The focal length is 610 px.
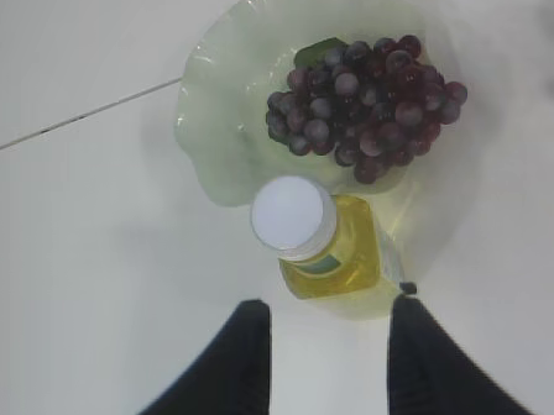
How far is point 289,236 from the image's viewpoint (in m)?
0.292

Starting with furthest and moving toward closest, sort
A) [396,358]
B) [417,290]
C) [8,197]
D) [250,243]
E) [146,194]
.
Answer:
[8,197]
[146,194]
[250,243]
[417,290]
[396,358]

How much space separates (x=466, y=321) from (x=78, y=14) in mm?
515

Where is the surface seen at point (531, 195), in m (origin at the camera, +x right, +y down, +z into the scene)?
(0.194, -0.009, 0.454)

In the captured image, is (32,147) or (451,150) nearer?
(451,150)

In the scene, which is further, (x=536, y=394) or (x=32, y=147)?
(x=32, y=147)

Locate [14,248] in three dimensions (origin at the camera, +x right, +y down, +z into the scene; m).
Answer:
(-0.251, 0.039, 0.608)

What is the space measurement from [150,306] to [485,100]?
333 mm

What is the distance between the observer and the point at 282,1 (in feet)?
1.728

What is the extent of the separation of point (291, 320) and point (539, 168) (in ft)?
0.749

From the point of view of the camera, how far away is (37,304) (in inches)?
22.82

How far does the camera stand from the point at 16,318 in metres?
0.583

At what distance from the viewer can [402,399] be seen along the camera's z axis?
10.3 centimetres

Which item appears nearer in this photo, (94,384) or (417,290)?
(417,290)

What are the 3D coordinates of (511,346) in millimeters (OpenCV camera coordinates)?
(167, 99, 429)

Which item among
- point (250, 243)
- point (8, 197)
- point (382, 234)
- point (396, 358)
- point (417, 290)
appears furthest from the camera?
point (8, 197)

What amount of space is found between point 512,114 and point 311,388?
0.269 m

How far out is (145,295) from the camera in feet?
1.785

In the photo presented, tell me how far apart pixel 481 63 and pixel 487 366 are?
24.5cm

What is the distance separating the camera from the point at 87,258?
576 millimetres

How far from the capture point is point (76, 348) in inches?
21.73

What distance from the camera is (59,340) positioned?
560mm

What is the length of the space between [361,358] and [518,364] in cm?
11.3
